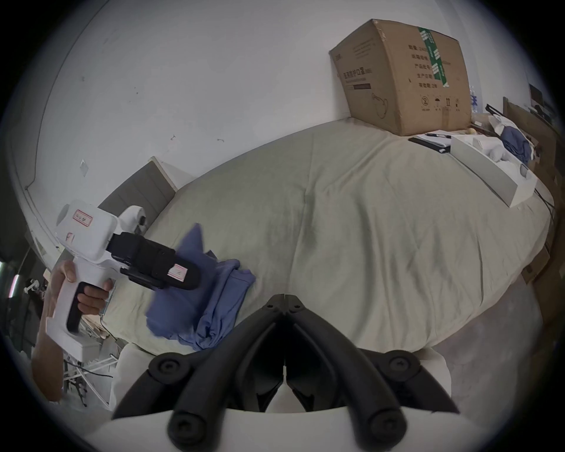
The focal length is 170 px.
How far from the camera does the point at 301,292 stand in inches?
9.37

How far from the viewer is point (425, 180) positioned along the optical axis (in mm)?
288

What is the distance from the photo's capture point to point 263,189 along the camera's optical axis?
1.723 ft

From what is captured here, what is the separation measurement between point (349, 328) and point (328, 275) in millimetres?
86

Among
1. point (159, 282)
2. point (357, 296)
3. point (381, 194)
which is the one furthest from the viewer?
point (381, 194)

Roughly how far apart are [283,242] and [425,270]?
25.3cm

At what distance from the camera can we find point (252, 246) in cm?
35.2

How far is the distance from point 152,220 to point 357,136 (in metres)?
1.307

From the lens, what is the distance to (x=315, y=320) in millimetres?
73

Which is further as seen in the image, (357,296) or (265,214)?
(265,214)

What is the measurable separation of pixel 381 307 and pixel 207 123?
130.6cm

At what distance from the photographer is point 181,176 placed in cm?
120.4

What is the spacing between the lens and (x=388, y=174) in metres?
0.350

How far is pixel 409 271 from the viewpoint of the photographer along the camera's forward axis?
18.9cm

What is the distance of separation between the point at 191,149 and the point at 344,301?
1345mm

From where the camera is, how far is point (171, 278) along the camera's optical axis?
0.542 ft

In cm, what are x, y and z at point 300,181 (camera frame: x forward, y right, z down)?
(47.7, 5.3, -13.3)

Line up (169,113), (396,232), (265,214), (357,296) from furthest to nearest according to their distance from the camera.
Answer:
1. (169,113)
2. (265,214)
3. (396,232)
4. (357,296)

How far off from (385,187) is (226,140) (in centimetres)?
109.5

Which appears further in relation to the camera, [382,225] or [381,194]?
[381,194]

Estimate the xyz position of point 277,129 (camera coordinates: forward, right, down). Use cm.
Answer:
(101.7, -3.3, -66.1)

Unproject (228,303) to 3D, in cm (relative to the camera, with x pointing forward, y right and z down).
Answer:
(24.4, -8.7, 12.5)

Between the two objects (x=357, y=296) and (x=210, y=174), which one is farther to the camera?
(x=210, y=174)
